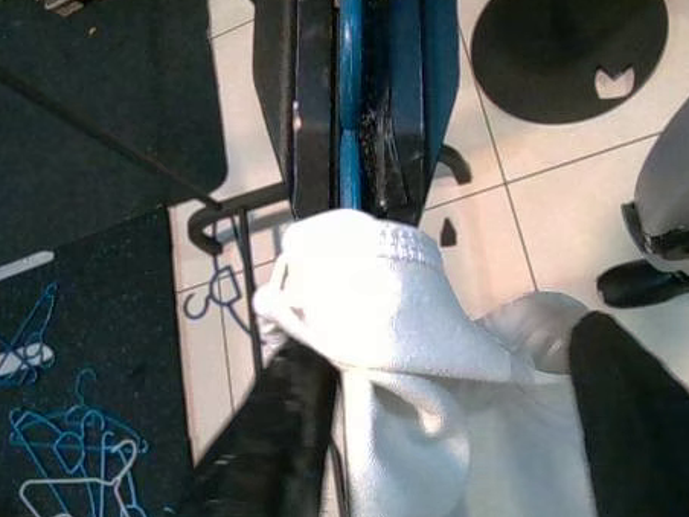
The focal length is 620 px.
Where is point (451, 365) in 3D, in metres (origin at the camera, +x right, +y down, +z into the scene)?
(0.015, 0.015, 0.087)

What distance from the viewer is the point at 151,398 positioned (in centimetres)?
107.8

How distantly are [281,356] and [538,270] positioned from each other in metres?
0.874

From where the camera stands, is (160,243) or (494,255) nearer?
(494,255)

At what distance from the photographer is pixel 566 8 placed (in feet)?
3.268

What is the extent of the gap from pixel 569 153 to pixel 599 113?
7.7 centimetres

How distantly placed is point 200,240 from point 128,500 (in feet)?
1.476

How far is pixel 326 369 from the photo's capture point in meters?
0.082

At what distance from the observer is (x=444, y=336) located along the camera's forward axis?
0.087 m

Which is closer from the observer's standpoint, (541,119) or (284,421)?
(284,421)

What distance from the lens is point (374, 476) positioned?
0.287 ft

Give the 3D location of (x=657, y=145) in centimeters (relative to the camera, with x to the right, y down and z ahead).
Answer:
(26.0, -9.4, 50.3)

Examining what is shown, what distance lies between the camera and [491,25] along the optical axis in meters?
1.050

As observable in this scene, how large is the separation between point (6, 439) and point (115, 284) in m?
0.341

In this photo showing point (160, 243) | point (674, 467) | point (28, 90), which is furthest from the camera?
point (160, 243)

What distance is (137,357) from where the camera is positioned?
1.112 m

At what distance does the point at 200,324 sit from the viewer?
1.098 metres

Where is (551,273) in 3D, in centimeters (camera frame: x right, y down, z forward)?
(30.4, 2.3, 89.6)

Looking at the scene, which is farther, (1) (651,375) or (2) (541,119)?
(2) (541,119)

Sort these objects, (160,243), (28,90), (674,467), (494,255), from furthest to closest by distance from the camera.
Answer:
(160,243) > (494,255) > (28,90) > (674,467)

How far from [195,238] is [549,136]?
1.992ft

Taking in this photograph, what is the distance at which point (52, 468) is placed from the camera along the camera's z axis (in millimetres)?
1103
